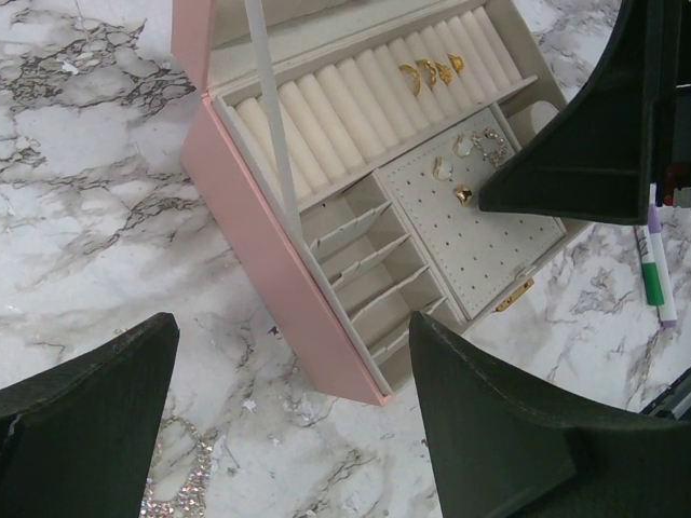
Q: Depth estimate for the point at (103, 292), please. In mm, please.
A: 248 mm
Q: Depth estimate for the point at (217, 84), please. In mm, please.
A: 214 mm
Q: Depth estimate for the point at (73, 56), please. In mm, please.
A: 261 mm
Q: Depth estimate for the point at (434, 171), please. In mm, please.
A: 270 mm
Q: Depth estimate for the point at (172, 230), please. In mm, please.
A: 271 mm
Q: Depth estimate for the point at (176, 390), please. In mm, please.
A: 258 mm
